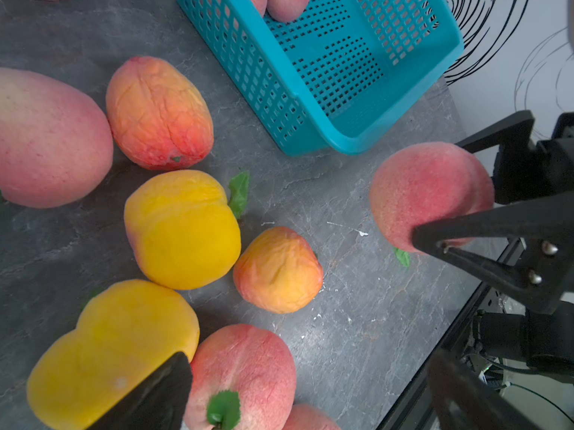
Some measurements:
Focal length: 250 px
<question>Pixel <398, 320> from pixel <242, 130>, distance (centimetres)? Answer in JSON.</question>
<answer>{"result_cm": 29.4}</answer>
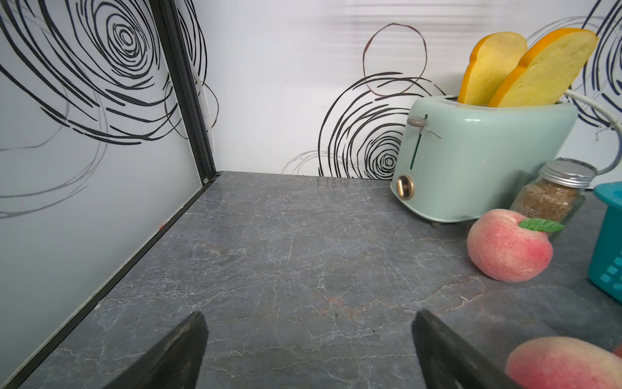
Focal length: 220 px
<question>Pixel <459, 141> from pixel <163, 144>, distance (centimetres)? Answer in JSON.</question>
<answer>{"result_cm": 49.0}</answer>
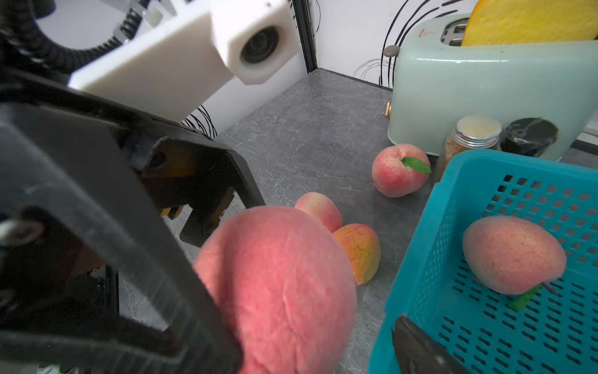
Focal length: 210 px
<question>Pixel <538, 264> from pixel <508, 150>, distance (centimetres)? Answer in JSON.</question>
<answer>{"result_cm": 12.0}</answer>
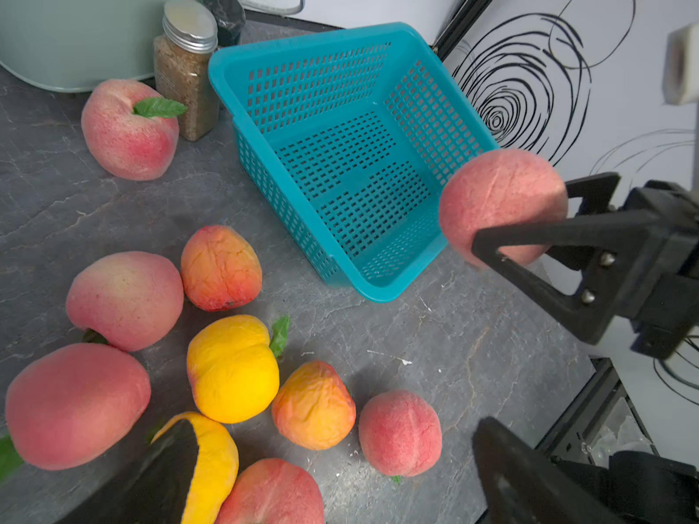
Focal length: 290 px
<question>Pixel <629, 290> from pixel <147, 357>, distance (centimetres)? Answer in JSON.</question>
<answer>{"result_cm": 33.3}</answer>
